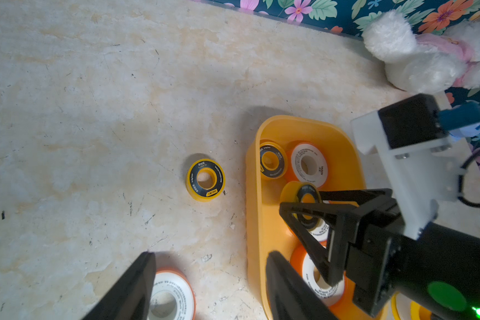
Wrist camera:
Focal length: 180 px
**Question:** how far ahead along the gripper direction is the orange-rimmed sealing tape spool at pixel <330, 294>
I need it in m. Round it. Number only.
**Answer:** 0.08

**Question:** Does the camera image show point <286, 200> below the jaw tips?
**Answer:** no

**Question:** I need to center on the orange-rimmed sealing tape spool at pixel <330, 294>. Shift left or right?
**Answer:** right

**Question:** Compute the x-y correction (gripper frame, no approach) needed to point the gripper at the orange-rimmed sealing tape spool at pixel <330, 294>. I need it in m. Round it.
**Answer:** 0.15 to the right and 0.17 down

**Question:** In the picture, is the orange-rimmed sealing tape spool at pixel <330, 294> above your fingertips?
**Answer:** no

